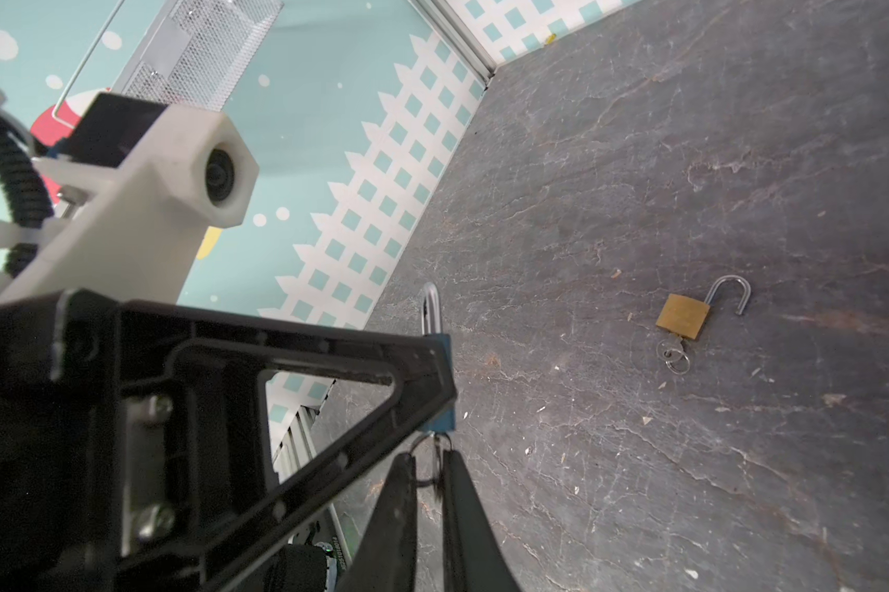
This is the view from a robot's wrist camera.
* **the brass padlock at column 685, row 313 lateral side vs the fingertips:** right
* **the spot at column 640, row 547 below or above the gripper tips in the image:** below
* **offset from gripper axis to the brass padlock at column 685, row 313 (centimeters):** 17.7 to the right, 4.0 down
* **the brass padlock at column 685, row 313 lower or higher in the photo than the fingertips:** higher
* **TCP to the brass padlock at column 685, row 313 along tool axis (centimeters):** 13.8
